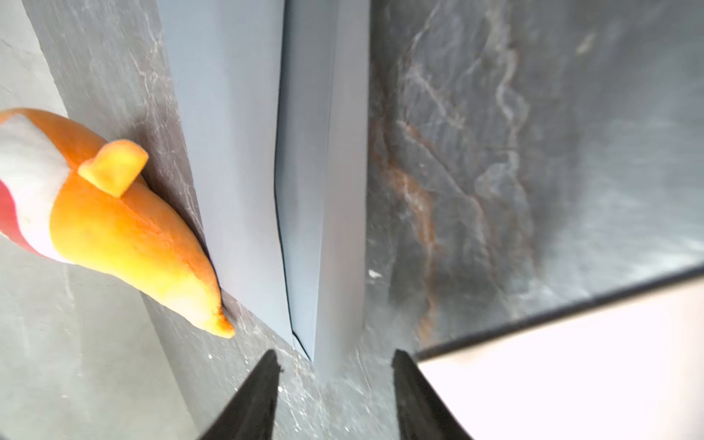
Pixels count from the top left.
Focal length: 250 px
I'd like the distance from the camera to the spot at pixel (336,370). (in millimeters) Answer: 159 mm
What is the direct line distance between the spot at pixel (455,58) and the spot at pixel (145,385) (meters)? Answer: 0.764 m
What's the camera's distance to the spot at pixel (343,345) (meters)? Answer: 0.144 m
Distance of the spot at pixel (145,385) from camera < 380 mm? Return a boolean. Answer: false
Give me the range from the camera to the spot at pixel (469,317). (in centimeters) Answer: 9.1 cm
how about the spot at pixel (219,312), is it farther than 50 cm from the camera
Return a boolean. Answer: false
